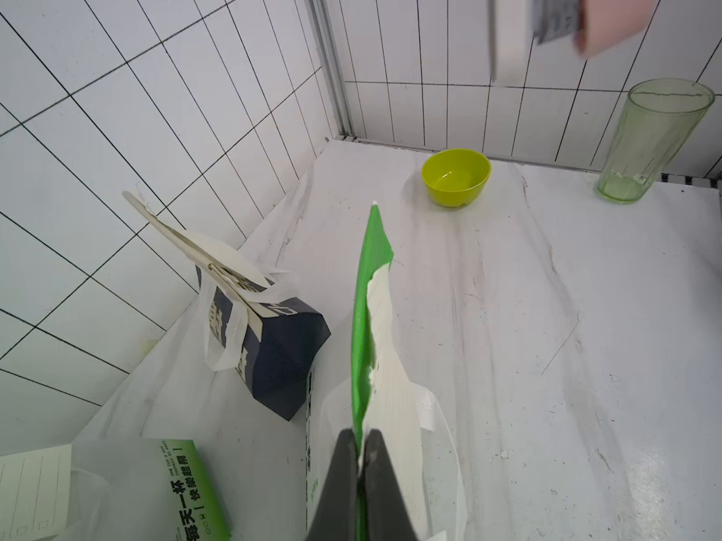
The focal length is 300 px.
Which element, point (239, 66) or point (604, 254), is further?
point (239, 66)

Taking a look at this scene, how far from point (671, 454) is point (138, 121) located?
27.71 inches

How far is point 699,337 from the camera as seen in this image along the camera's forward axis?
0.344 metres

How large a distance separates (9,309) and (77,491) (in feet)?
0.825

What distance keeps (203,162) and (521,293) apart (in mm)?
526

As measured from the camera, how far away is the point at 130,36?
0.378 metres

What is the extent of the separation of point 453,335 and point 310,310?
20.0cm

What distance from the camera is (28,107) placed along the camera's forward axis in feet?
1.052

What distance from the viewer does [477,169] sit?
53.2cm

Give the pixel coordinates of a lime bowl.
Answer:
(455,178)

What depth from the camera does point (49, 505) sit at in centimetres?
21.1

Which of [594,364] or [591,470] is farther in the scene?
[594,364]

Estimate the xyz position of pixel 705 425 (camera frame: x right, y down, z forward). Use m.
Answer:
(0.335, 0.142, 0.300)

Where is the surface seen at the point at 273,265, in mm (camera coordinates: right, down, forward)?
(-151, -7, 526)

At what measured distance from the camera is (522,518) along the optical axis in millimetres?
285

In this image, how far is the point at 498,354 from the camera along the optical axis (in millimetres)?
373

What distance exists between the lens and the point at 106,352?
446 millimetres

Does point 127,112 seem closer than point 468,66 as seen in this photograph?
Yes
